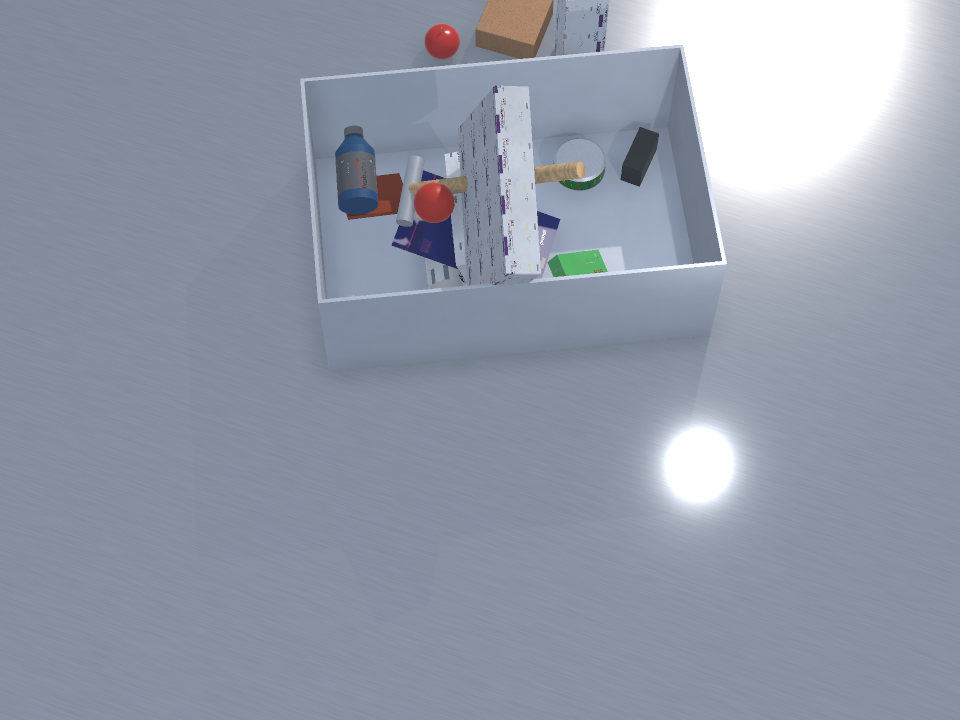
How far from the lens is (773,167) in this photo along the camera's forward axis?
3034 millimetres

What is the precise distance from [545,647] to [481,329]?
1.607 feet

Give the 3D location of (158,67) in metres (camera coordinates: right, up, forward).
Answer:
(-0.547, 0.497, 3.127)

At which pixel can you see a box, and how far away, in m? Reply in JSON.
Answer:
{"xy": [499, 190], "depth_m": 2.642}

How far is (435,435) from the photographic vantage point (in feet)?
9.222

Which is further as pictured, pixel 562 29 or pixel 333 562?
pixel 562 29

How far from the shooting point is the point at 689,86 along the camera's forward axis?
284.1 cm

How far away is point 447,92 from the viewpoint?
2912 millimetres

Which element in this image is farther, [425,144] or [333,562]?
[425,144]

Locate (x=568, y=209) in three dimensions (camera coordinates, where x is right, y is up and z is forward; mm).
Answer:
(144, 245, 2993)

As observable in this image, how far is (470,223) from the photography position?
109.83 inches

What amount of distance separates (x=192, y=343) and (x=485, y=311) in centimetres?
48.3

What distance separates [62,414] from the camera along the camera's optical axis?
9.277ft

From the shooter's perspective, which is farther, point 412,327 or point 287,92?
point 287,92

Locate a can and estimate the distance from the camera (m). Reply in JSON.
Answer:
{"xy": [584, 154], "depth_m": 3.000}

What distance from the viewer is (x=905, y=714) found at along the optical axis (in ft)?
8.564

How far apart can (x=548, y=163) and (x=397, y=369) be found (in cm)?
45.0

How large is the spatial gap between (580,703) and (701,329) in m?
0.627

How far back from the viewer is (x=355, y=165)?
9.319 feet
